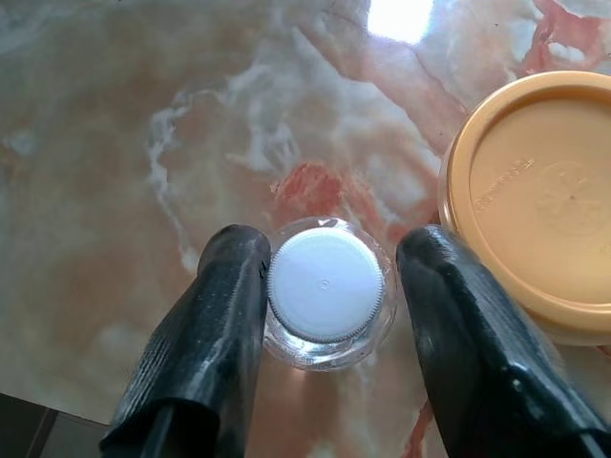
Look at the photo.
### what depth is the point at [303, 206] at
Around 23.1 centimeters.

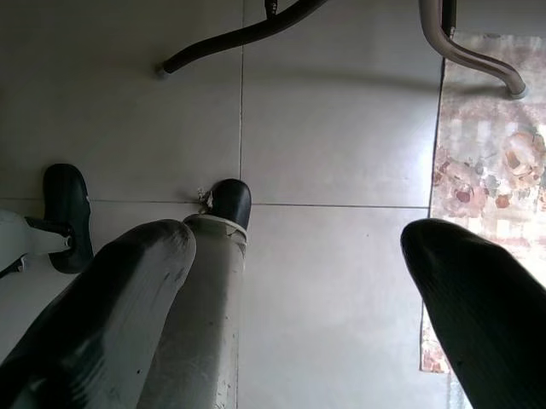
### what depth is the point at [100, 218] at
Around 62.8 centimeters.

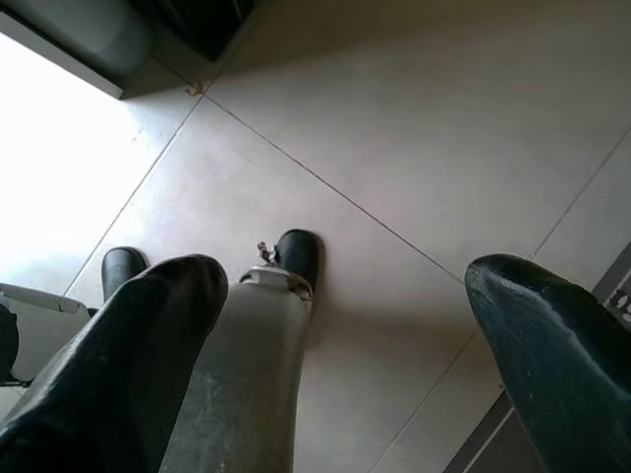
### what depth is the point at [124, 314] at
Around 6.5 centimeters.

